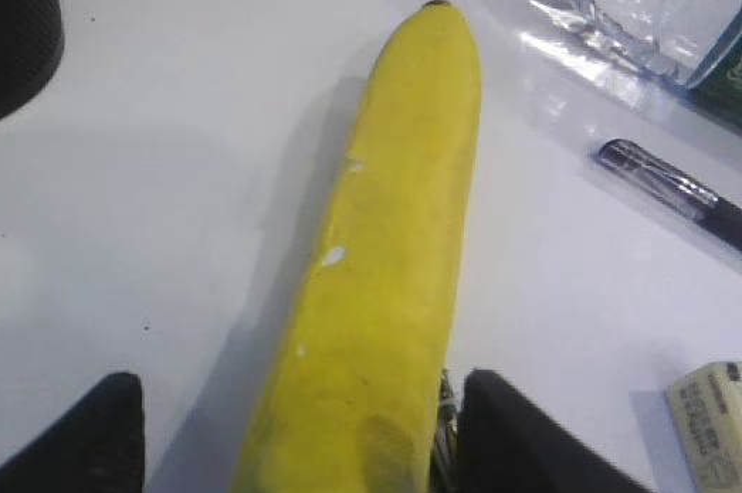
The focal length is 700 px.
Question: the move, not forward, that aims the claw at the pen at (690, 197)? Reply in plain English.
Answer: For the TCP to aim directly at the pen at (690, 197), the required in-plane correction is 0.127 metres right and 0.003 metres up.

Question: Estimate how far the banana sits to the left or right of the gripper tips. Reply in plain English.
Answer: The off-center distance of the banana from the gripper centerline is 0.005 metres right.

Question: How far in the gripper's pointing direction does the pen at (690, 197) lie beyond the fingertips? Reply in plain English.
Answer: Measured along the approach axis, the fingertips are short of the pen at (690, 197) by 0.117 metres.

